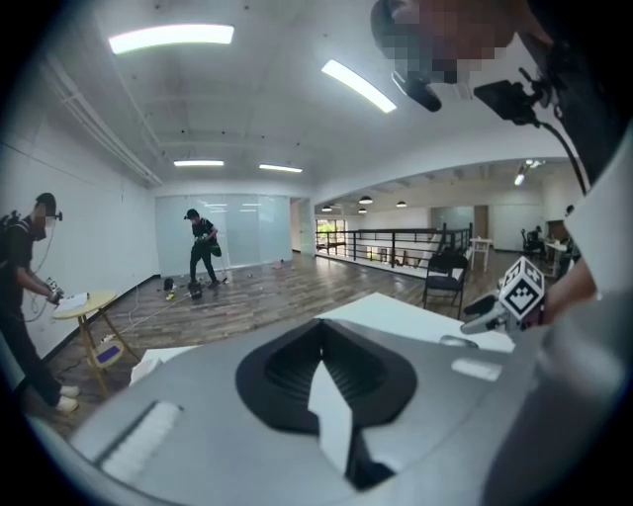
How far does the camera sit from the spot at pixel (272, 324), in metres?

1.56

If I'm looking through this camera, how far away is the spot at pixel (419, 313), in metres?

0.44

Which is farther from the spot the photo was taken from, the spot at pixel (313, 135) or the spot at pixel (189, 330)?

spot at pixel (313, 135)

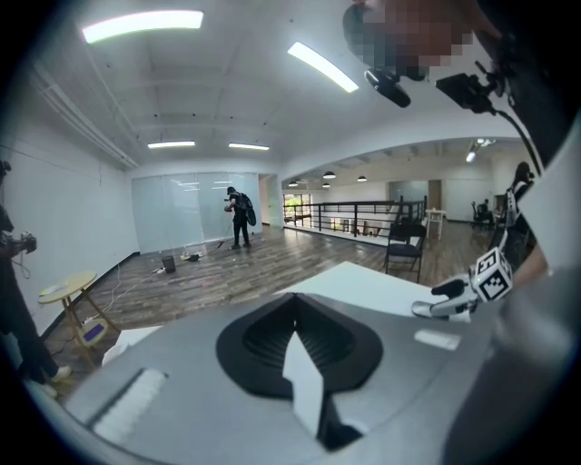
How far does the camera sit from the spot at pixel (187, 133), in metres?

2.84

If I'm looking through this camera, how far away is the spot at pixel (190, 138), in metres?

3.09

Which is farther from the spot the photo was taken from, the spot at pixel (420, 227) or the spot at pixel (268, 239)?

spot at pixel (268, 239)

